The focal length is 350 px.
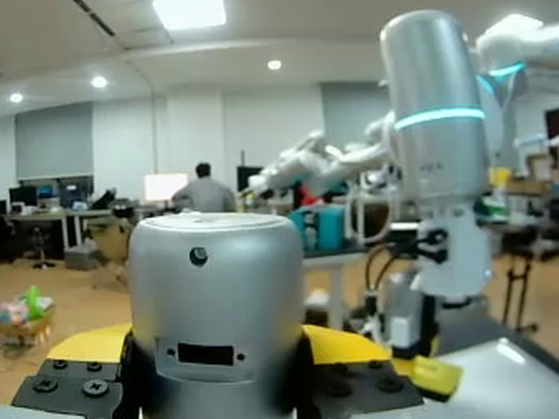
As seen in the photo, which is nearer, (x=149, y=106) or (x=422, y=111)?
(x=422, y=111)

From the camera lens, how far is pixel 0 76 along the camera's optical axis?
3059mm

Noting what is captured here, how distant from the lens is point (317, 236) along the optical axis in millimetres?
1450

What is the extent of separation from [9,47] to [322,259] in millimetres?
3573

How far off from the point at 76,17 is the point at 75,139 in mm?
2529

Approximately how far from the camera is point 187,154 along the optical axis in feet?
15.060

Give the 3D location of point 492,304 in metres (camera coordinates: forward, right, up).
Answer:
(2.336, 1.706, -0.771)

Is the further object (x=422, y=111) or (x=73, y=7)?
(x=73, y=7)

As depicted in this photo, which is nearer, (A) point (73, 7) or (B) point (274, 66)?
(A) point (73, 7)

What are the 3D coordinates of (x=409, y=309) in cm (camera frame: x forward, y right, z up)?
(33.4, 13.6, -10.3)

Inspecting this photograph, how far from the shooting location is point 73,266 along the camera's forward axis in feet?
12.860

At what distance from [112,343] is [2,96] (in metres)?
5.350

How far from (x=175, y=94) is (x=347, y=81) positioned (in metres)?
2.489

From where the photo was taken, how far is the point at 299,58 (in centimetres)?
404.3

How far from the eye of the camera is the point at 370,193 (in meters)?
4.702

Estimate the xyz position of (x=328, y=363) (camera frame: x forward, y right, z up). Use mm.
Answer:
(84, 14, -40)

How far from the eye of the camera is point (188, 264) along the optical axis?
0.248ft

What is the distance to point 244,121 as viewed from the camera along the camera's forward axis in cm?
468.4

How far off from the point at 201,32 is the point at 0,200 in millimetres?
4104

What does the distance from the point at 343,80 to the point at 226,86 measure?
1713 millimetres

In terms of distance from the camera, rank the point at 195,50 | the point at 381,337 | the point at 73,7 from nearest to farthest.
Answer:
1. the point at 381,337
2. the point at 73,7
3. the point at 195,50

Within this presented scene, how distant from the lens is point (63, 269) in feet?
12.660

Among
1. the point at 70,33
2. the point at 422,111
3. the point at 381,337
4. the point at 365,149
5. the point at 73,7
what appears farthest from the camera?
the point at 70,33
